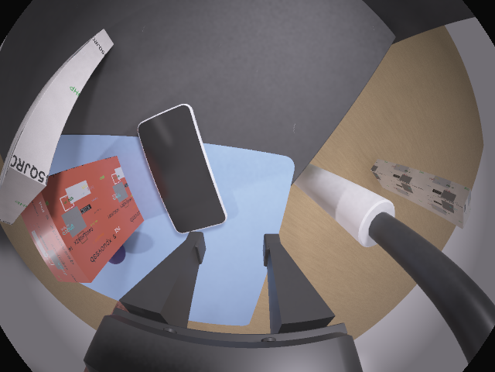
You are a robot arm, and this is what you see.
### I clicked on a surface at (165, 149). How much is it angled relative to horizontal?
0°

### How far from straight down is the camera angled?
17°

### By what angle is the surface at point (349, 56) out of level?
0°

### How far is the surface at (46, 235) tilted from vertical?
90°

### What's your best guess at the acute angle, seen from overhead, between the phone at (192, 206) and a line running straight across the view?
74°

